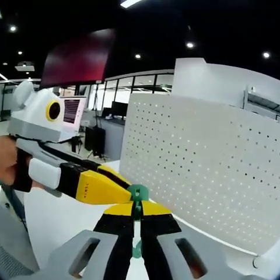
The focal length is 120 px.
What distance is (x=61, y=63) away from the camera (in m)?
0.555

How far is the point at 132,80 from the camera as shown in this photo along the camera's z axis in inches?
175.01

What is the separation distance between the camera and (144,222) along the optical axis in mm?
68

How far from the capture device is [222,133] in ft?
0.812

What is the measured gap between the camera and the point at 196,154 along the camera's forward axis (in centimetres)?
29.8

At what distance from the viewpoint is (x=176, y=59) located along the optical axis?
244.6 centimetres

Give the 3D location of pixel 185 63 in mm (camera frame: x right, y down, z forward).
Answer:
(1067, -1775, 2328)

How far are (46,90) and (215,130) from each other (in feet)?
1.092

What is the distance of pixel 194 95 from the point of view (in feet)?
7.674

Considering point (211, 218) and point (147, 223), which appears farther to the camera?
point (211, 218)

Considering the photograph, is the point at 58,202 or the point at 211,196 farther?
the point at 58,202

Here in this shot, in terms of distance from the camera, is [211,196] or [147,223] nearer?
[147,223]

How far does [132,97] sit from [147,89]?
3891 millimetres

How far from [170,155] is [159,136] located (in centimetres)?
6.8

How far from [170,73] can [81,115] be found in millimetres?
3504

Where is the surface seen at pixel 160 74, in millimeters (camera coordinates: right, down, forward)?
(676, -2129, 3559)

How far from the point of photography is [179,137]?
1.091 feet
